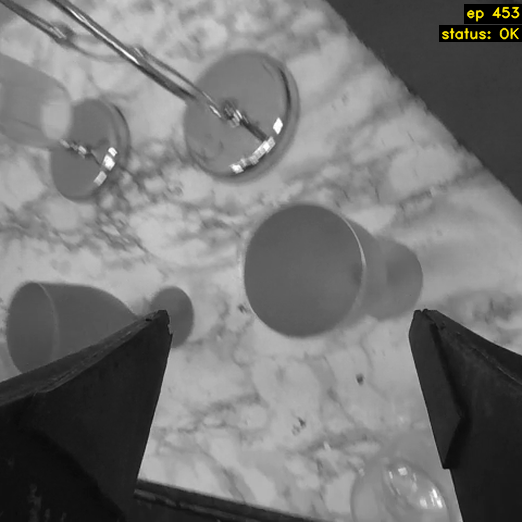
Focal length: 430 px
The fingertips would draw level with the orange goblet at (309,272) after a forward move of 12cm.
